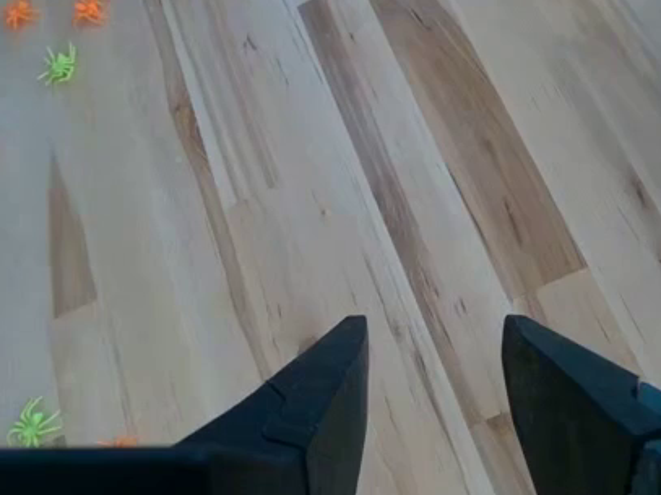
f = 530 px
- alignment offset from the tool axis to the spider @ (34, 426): Left: 8.8 inches, then down: 6.0 inches.
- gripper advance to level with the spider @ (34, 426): 6.2 inches.
